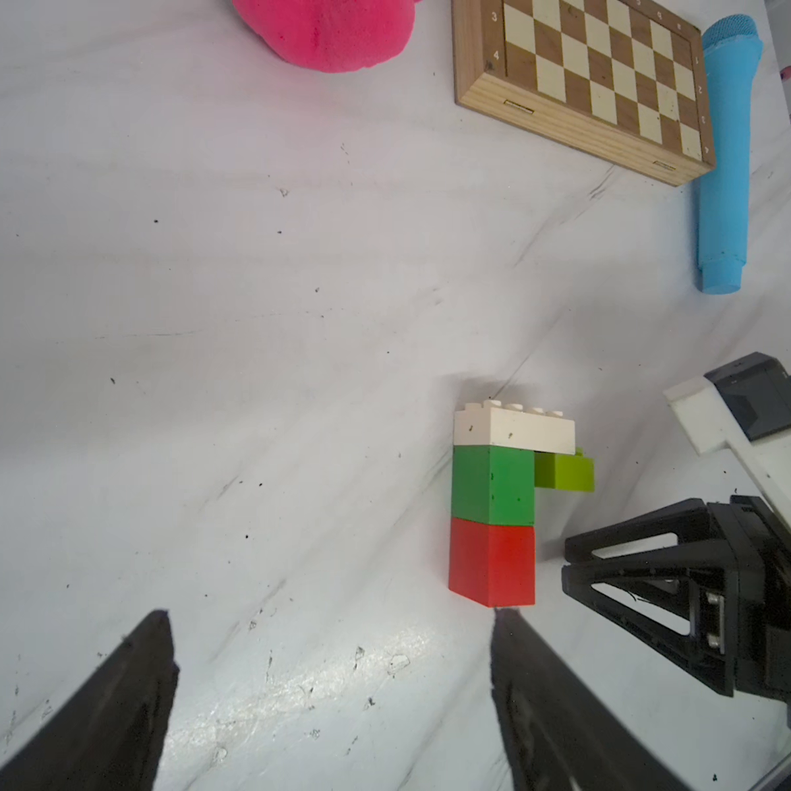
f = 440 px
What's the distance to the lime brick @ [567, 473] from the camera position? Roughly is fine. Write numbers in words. twenty-five centimetres
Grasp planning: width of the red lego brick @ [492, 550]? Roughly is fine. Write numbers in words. four centimetres
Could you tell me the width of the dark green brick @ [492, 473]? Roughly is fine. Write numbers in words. four centimetres
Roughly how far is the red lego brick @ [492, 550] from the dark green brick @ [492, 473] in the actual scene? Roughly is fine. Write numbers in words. four centimetres
